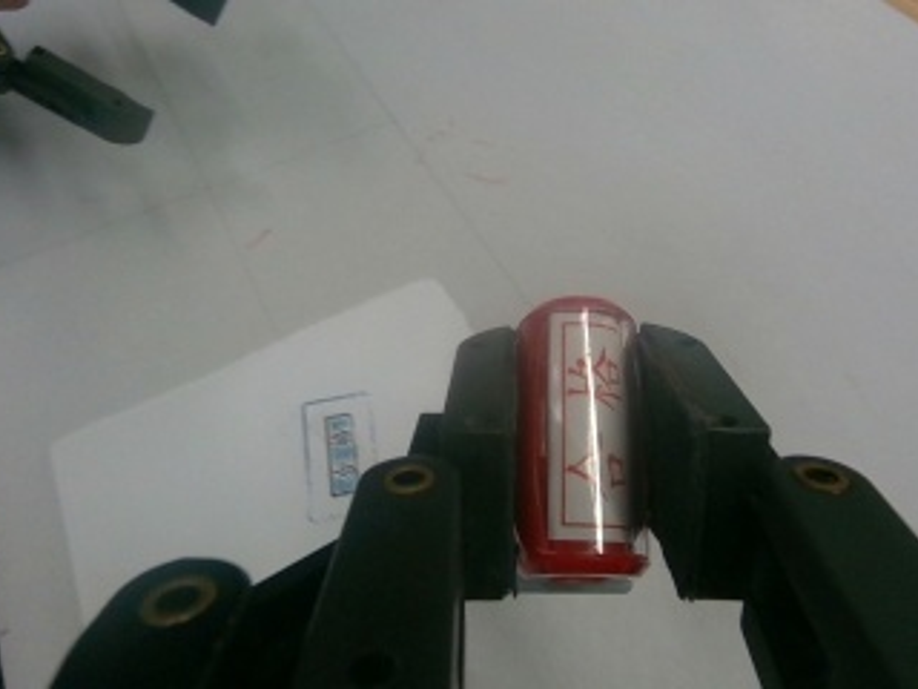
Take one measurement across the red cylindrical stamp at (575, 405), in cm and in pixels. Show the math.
Physical size ≈ 4.1 cm
Opposite edges: (570, 300), (584, 581)
Size in pixels = √((584 − 570)² + (581 − 300)²) = 281 px
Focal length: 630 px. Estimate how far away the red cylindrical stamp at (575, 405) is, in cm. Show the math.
Distance from the camera = focal length × physical size ÷ size in pixels = 630 × 4.1 ÷ 281 = 9.2 cm
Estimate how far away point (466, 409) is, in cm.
8.0
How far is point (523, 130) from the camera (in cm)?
30.4
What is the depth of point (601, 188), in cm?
28.5
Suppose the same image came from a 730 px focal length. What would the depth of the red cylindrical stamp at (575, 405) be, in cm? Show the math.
Distance from the camera = focal length × physical size ÷ size in pixels = 730 × 4.1 ÷ 281 = 10.7 cm
